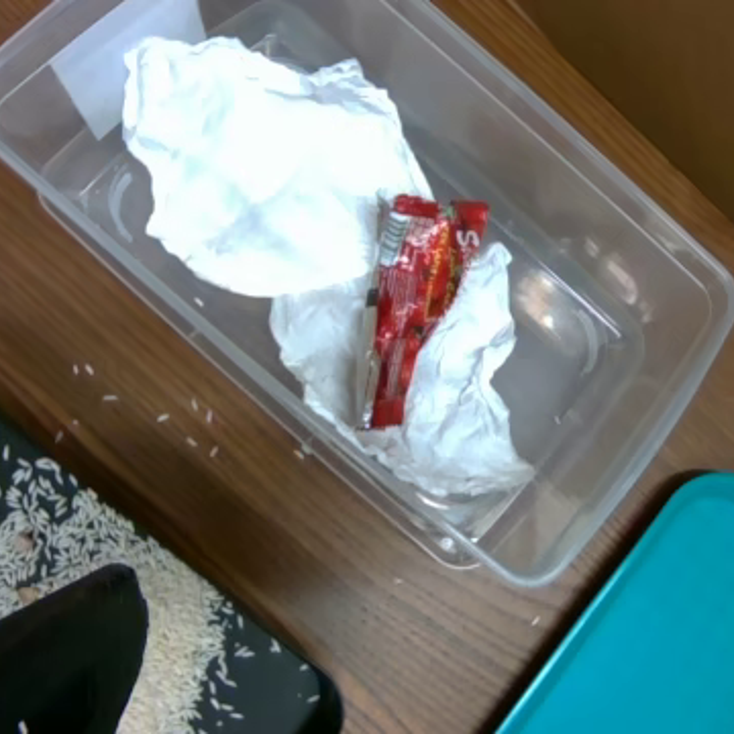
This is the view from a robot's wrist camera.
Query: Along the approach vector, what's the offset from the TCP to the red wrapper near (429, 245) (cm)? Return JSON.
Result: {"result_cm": 28.5}
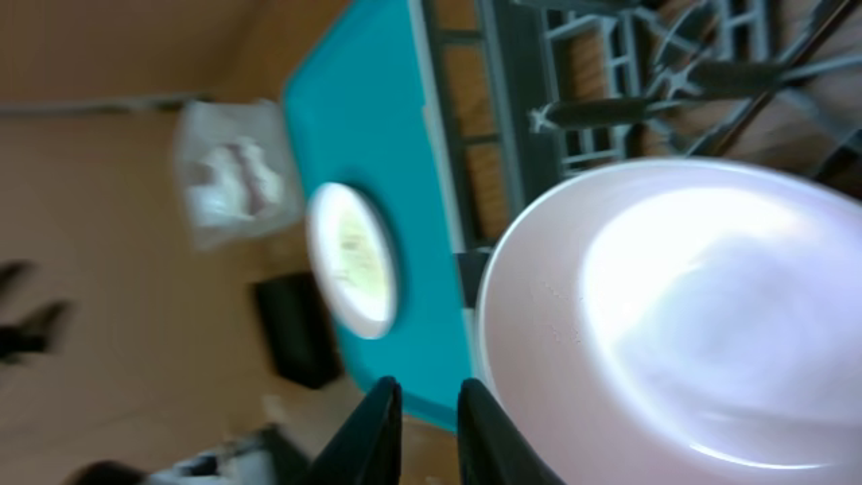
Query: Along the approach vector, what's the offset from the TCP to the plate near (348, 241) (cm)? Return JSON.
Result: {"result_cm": 40.4}
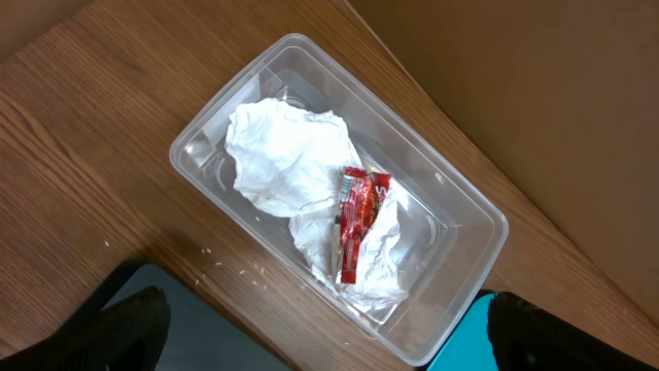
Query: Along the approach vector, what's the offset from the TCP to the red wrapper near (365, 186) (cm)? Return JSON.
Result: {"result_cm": 29.0}
